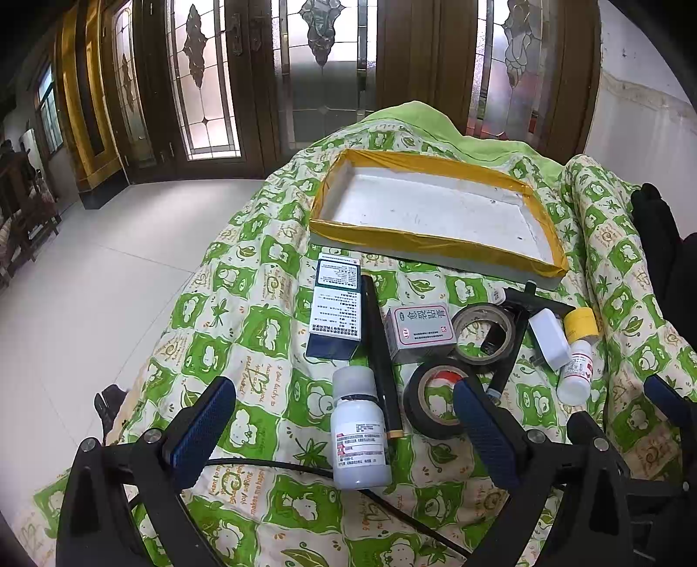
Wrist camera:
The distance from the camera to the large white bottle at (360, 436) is 5.4 inches.
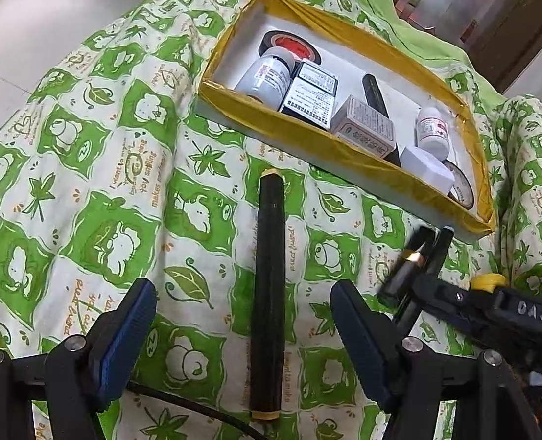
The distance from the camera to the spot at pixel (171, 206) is 6.0 inches.
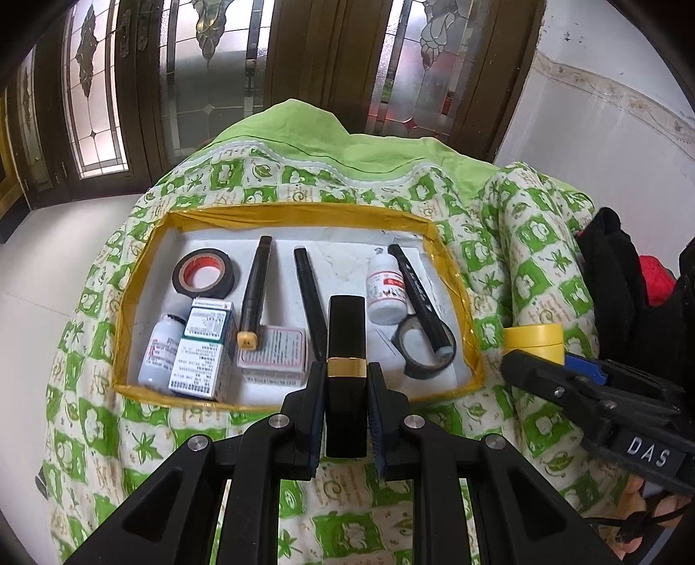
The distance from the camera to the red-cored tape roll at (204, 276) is 9.4 inches.
